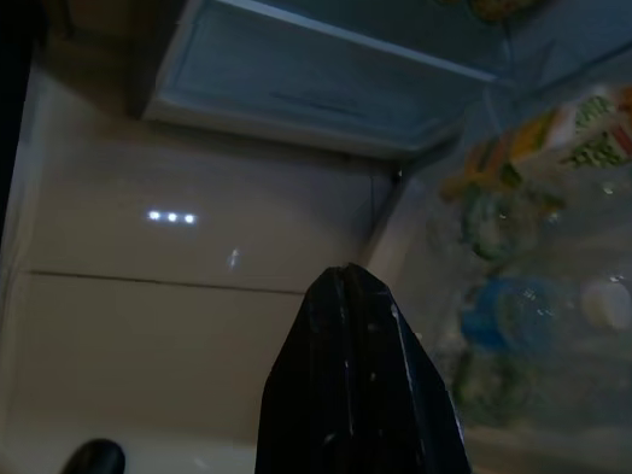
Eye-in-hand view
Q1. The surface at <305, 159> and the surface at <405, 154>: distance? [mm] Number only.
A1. 172

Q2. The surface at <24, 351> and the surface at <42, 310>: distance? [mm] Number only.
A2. 52

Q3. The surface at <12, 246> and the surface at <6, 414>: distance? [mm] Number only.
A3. 202

